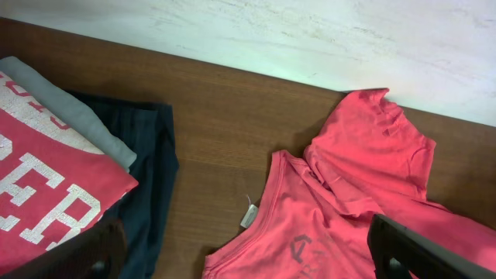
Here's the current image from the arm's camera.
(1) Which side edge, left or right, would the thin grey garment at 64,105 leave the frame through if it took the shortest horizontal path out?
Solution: left
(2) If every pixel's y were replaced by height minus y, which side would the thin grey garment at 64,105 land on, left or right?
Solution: left
